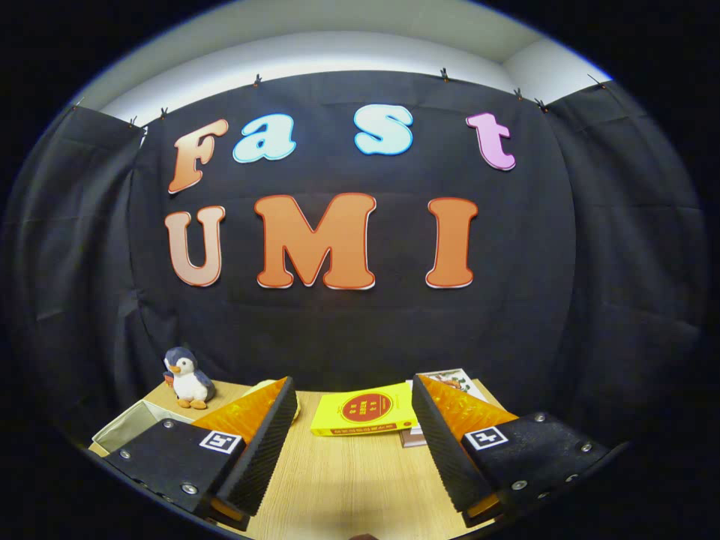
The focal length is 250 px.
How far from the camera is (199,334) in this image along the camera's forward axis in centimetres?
82.5

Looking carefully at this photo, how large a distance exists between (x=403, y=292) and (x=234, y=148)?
2.881 ft

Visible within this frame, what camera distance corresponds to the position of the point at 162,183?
2.591 ft

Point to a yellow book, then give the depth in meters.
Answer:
(365, 409), 0.523 meters

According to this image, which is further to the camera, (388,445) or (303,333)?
(303,333)

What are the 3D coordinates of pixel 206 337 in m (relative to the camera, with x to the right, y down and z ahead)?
(-0.619, 0.305, 0.821)

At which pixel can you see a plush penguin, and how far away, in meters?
(188,379), 0.530 meters

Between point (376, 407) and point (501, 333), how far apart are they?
554mm

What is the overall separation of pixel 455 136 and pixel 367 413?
102.5 centimetres

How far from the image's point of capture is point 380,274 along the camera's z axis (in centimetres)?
75.3

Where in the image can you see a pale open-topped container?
[126,427]

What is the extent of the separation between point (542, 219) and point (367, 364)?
887 millimetres

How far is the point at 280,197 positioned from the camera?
0.742 metres

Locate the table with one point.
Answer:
[347,488]

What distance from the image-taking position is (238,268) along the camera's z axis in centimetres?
77.4

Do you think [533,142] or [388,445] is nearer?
[388,445]

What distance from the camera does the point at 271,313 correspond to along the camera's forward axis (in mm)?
777

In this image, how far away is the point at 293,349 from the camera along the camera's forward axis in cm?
78.1

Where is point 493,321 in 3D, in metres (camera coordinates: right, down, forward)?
(0.475, 0.204, 0.768)

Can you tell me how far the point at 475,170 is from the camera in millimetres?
720
